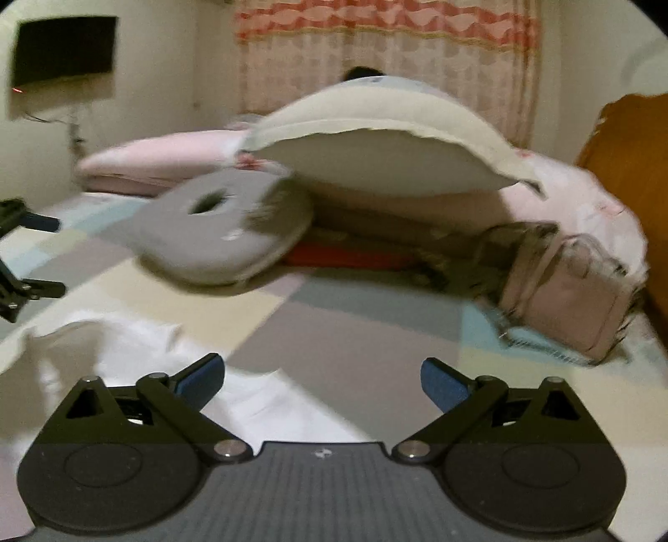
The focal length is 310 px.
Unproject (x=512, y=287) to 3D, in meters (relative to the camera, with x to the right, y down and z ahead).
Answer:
(0.277, 0.002, 0.394)

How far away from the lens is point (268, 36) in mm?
1868

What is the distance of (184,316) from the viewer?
0.388 m

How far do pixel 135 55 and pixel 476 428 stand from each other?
8.161 ft

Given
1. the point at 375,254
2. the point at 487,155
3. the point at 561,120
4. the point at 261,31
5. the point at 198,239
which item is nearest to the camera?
the point at 487,155

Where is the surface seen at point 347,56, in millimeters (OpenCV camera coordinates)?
(176, -1655, 1783)

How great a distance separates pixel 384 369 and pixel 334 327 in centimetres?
8.7

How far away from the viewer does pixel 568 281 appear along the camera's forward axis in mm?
331

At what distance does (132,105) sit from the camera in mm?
1590

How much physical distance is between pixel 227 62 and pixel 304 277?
2.640 meters

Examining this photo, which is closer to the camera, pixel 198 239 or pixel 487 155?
pixel 487 155

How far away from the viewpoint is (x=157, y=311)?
0.392 m

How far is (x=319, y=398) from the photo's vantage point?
0.948ft

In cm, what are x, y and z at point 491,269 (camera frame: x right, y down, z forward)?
(28.6, -2.7, 47.1)

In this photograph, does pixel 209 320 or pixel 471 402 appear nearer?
pixel 471 402

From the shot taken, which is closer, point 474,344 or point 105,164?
point 474,344

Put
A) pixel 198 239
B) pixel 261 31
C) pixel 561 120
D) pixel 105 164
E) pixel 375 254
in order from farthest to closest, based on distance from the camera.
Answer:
pixel 261 31, pixel 561 120, pixel 105 164, pixel 375 254, pixel 198 239

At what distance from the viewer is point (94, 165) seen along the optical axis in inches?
36.15

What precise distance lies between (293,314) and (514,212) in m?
0.405

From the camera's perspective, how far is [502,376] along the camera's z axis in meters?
0.310

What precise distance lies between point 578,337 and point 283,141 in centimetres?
49.7

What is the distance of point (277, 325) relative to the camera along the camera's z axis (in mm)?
381

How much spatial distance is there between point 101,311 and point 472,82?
2.274 meters
